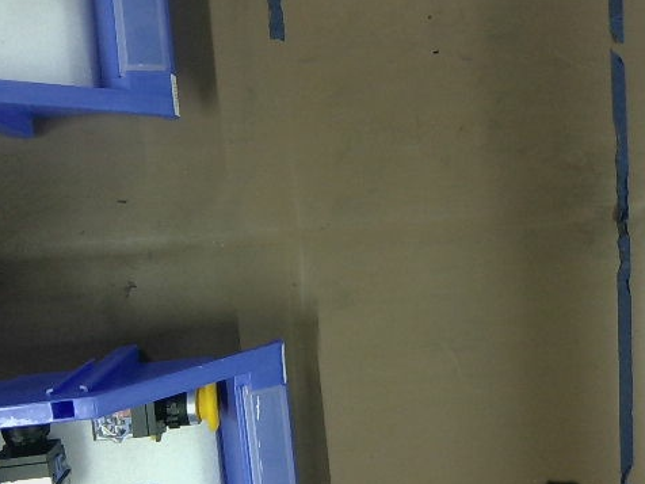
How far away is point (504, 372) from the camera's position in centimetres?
45.8

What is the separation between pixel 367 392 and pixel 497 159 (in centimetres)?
19.1

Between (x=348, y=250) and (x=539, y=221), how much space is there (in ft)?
0.46

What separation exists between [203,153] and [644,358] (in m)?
0.35

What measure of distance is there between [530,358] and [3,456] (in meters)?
0.37

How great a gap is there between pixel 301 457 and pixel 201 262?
16.0 cm

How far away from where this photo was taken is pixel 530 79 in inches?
17.77

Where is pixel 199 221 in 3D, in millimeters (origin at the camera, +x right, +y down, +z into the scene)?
(-86, -14, 439)

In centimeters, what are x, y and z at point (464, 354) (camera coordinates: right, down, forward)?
(10.3, 8.2, 45.6)

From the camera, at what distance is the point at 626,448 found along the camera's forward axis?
46.7 centimetres

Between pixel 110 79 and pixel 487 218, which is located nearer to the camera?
pixel 110 79

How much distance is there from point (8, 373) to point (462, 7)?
1.344 feet

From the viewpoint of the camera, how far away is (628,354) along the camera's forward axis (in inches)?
18.27

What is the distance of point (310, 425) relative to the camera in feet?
1.48

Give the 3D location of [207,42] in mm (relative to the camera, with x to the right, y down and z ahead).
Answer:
(-79, -137, 435)

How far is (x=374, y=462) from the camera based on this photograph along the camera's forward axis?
17.89 inches

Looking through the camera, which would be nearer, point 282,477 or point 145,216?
point 282,477

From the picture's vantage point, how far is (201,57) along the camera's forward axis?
43.6 cm

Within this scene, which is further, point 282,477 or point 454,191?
point 454,191

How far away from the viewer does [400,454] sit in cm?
45.6

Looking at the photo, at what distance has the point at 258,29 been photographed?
43.7 centimetres
